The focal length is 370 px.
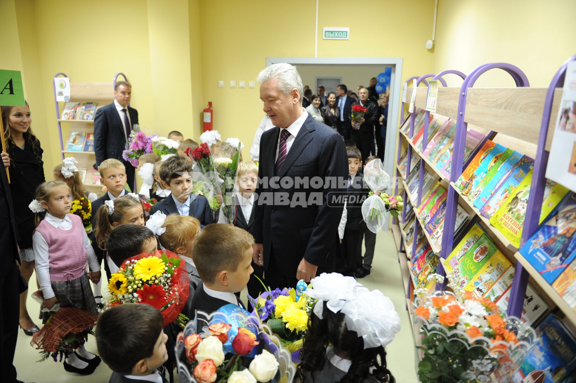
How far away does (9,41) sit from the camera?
538cm

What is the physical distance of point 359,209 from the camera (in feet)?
11.9

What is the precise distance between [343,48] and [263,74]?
11.9ft

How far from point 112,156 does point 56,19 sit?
2465 millimetres

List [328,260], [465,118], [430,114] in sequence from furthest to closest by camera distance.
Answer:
[430,114] > [328,260] > [465,118]

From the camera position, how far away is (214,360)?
991 mm

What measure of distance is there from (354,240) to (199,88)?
3365 mm

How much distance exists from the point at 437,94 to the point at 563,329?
5.65 feet

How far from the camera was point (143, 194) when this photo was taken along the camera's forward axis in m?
3.43

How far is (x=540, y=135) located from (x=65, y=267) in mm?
2535

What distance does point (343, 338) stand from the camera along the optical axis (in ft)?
3.89

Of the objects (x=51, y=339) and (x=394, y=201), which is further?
(x=394, y=201)

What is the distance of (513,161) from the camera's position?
1.57 meters

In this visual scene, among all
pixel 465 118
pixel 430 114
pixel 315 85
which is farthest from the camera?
pixel 315 85

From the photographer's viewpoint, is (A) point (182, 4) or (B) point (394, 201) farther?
(A) point (182, 4)

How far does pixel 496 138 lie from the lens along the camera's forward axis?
2004mm

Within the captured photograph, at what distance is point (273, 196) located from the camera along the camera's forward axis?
216 centimetres

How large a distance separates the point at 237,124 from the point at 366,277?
3105 millimetres

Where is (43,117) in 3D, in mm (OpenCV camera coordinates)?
(-3875, -1172, 5949)

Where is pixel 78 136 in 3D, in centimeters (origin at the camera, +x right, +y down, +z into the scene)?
(-334, -88, 597)

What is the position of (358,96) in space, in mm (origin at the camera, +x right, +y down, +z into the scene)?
(1437, -1951, 7688)

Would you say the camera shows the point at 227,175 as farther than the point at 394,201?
No

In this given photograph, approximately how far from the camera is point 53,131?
6.08m
